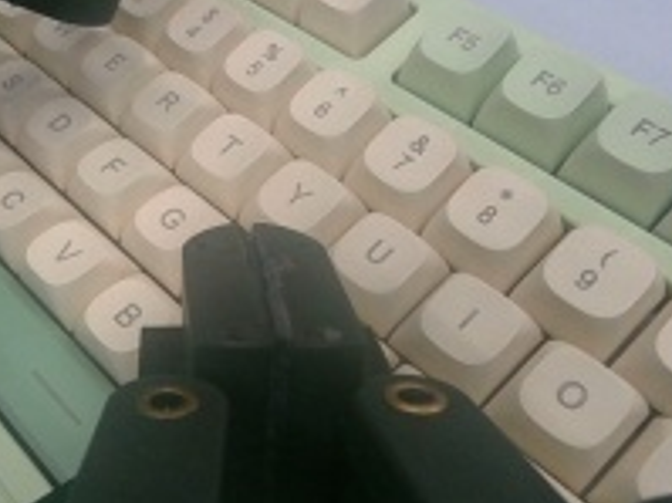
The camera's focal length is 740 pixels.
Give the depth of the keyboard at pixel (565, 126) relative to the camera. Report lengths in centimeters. 14.1cm
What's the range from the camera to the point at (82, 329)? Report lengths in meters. 0.124m
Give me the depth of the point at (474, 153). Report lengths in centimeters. 14.6cm
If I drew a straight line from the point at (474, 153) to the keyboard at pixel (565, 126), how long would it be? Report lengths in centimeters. 1.6cm
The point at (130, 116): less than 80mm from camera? no
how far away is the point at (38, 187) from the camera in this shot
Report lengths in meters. 0.141m
